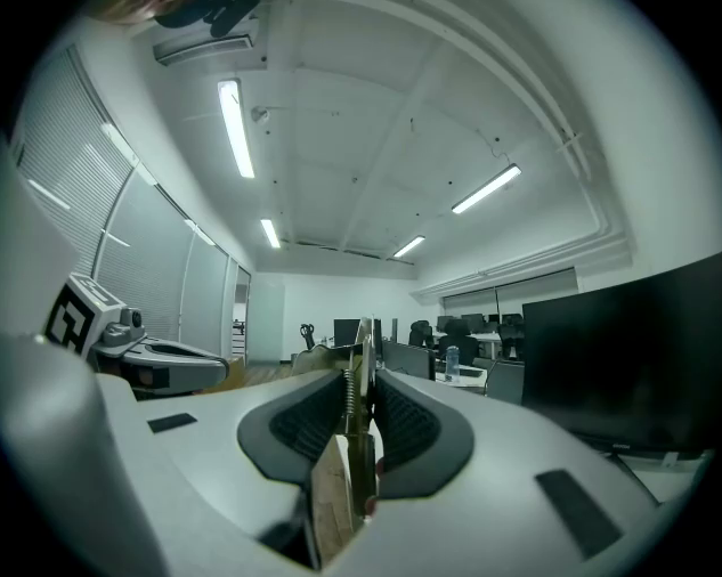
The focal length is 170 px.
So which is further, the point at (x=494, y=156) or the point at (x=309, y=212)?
The point at (x=309, y=212).
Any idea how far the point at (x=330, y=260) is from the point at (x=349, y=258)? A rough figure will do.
0.6 m.
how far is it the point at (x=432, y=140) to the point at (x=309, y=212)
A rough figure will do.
2.9 m.
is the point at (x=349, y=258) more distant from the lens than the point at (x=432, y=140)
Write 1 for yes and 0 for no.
1
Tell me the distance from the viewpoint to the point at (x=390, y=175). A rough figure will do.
2.6 m.
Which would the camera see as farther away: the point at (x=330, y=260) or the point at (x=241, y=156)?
The point at (x=330, y=260).
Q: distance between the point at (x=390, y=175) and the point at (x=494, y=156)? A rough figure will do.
1.7 m.
